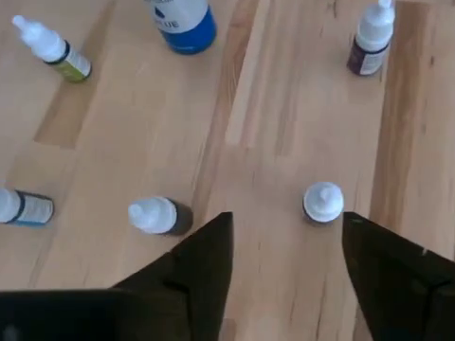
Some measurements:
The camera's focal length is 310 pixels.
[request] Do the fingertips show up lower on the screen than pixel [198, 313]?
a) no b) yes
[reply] a)
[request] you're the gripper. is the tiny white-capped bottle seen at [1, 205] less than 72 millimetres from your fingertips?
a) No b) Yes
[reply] a)
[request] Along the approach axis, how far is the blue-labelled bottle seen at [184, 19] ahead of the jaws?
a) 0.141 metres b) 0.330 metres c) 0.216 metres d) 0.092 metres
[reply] d)
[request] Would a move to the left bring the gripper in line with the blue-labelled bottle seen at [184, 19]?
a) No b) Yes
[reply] b)
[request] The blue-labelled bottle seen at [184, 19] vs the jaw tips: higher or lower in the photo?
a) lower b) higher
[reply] b)
